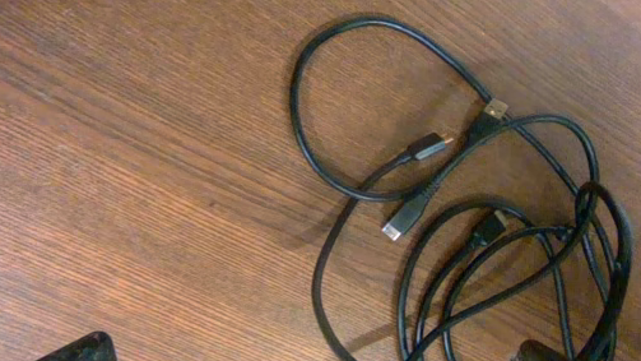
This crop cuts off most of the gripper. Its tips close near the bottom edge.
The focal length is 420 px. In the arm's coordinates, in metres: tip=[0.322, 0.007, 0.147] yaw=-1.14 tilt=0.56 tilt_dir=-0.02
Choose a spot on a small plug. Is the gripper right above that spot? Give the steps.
Small plug: pixel (488, 120)
Spot straight below the gripper: (250, 278)
Offset right in the picture ≈ 0.164 m
Offset up in the picture ≈ 0.108 m
Picture right, in the arm's axes = (cos(yaw), sin(yaw)) = (cos(-1.14), sin(-1.14)) = (0.418, -0.909)
Picture up, in the arm's axes = (-sin(yaw), cos(yaw)) = (0.909, 0.418)
Move = offset right * picture right + offset up * picture up = 0.164 * (0.418, -0.909) + 0.108 * (0.909, 0.418) = (0.167, -0.104) m
Goal = tip + move = (0.322, 0.007) + (0.167, -0.104) = (0.489, -0.097) m
Distance to move = sqrt(0.167^2 + (-0.104)^2) = 0.197 m
Lined up (within 0.02 m)? 0.197 >= 0.02, so no
